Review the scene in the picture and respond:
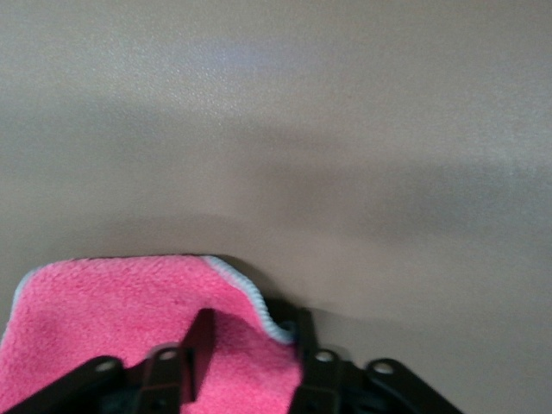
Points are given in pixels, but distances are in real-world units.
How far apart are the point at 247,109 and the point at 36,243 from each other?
12.3 cm

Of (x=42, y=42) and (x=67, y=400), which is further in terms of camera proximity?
(x=42, y=42)

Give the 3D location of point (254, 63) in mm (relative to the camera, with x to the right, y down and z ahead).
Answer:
(-10, -59, 135)

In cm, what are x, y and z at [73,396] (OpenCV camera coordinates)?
(-5.9, 5.4, 9.5)

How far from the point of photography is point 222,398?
5.85 inches

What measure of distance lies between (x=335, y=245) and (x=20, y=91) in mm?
156

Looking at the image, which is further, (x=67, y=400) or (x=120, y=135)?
(x=120, y=135)

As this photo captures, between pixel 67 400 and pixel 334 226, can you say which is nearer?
pixel 67 400

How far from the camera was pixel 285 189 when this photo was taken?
145mm

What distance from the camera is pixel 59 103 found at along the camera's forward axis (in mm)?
147

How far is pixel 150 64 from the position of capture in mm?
139

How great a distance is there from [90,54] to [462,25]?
0.151m

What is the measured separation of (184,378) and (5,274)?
117 millimetres

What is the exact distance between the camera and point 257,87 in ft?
0.450

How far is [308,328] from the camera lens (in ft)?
0.457

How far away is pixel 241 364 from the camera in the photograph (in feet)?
0.474

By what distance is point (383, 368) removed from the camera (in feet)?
0.350

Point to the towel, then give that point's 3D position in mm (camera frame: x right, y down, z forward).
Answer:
(112, 302), at (-73, 41, 146)
